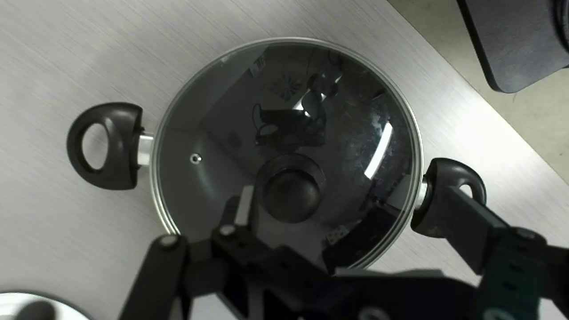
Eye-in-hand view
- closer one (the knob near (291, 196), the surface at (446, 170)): The knob near (291, 196)
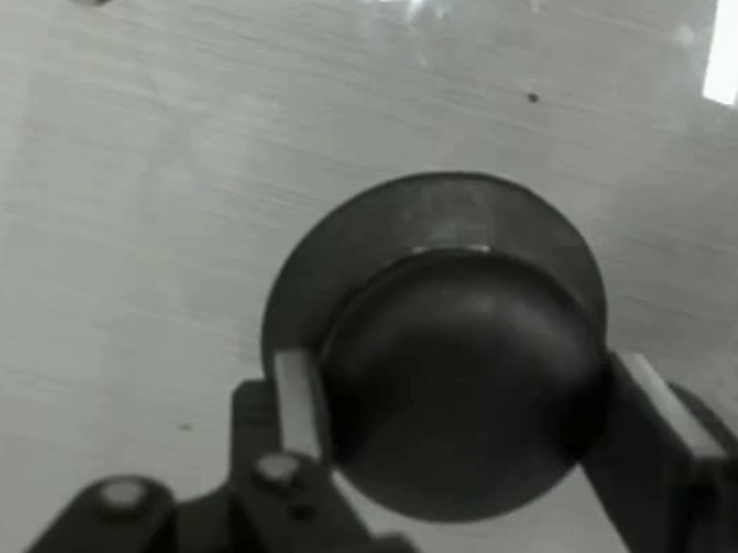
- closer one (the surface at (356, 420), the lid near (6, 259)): The surface at (356, 420)
